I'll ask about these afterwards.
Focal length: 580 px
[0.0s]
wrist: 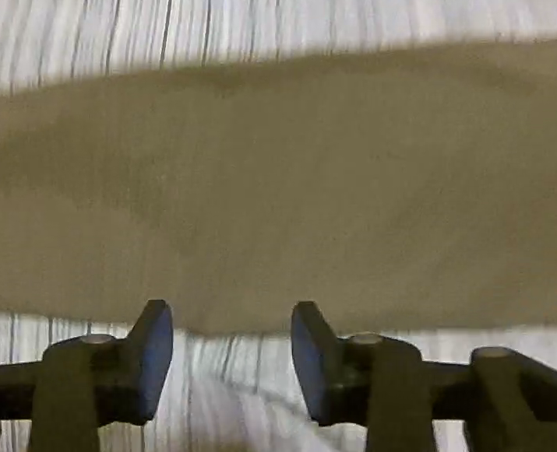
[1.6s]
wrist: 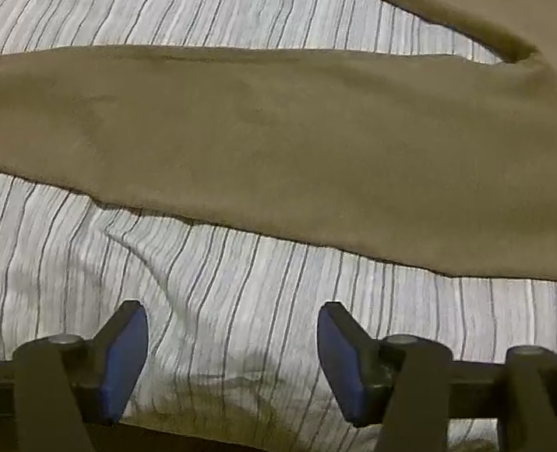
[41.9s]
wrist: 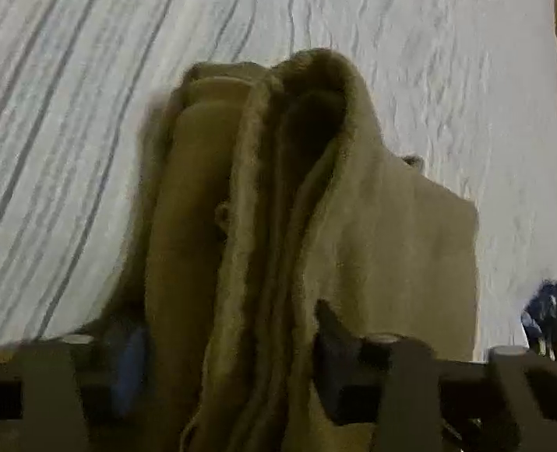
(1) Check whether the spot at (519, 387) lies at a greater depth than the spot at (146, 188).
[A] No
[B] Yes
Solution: A
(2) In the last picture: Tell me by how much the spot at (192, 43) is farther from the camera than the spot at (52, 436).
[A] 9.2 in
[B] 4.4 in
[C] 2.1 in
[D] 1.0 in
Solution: B
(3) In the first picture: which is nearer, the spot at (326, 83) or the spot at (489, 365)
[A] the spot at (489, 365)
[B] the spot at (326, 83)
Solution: A
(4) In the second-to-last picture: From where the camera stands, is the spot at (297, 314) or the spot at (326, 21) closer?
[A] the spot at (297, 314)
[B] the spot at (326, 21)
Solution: A
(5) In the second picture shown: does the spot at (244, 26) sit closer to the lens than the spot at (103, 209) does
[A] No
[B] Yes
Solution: A
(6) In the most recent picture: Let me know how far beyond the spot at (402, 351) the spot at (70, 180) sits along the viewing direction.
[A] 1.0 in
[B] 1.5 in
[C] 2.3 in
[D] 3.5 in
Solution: B
